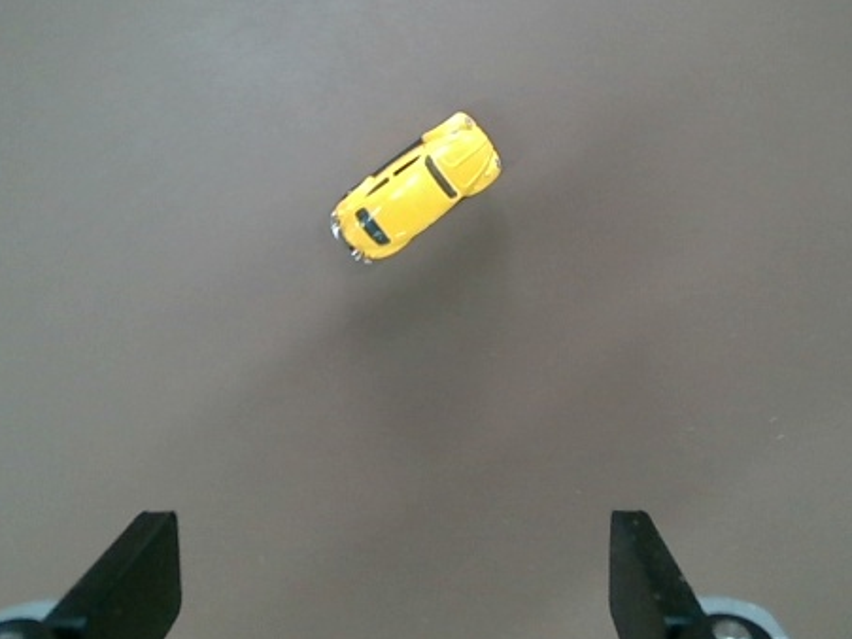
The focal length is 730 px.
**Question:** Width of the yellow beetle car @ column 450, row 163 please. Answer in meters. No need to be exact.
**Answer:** 0.05 meters

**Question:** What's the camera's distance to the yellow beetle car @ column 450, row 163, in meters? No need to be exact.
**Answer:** 0.43 meters

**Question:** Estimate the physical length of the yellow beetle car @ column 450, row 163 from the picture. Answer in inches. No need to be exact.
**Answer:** 4 inches

